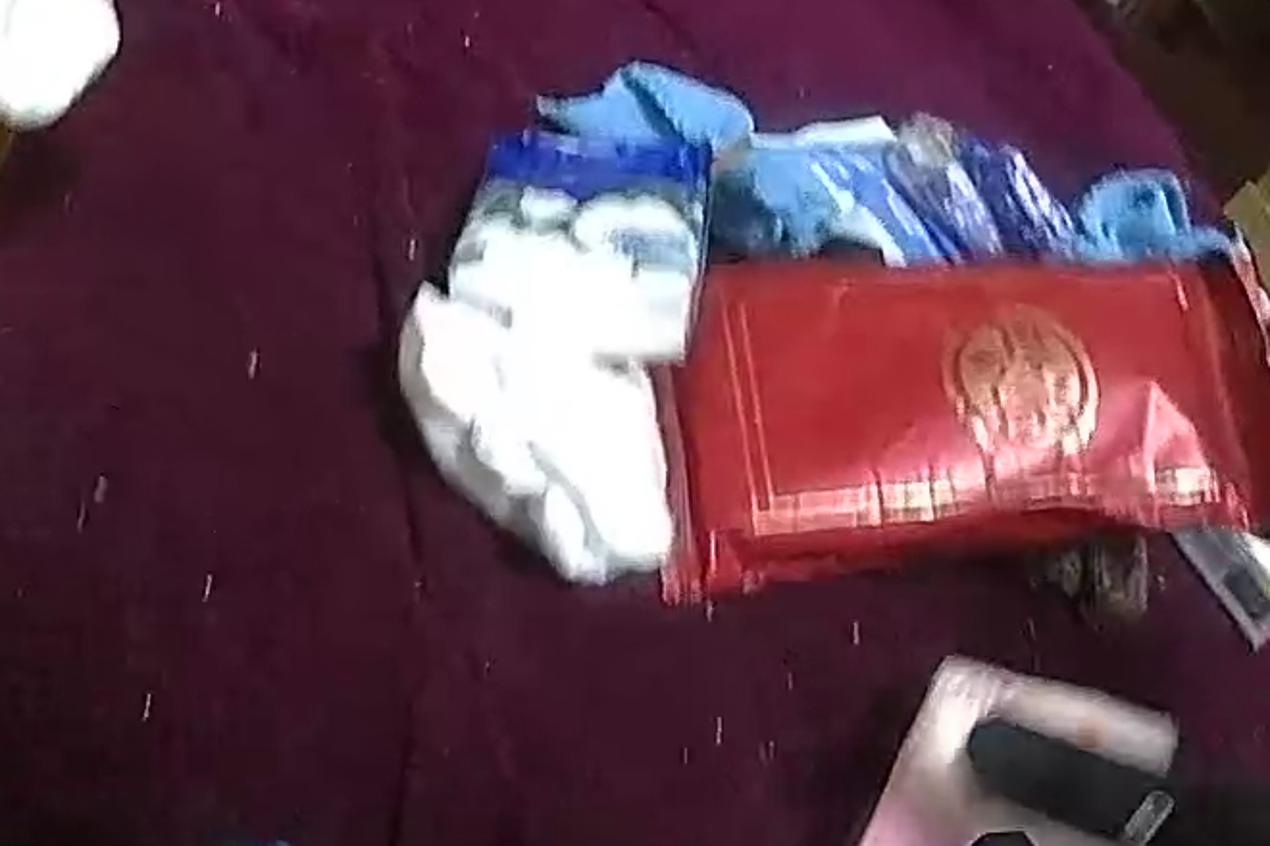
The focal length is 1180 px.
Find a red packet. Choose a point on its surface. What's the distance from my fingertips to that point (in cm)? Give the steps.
Where the fingertips would meet: pixel (626, 842), depth ≈ 13.1 cm
Red packet: pixel (855, 420), depth ≈ 25.7 cm
Ahead = object depth - fingertip depth = 25.7 - 13.1 = 12.6 cm
Right of the fingertips ≈ 5.0 cm
Down from the fingertips ≈ -6.0 cm
Total distance = √(ahead² + right² + down²) = √(12.6² + 5.0² + (-6.0)²) = 14.8 cm
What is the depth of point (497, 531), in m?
0.24
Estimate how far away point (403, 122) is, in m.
0.30
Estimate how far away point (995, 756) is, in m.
0.20
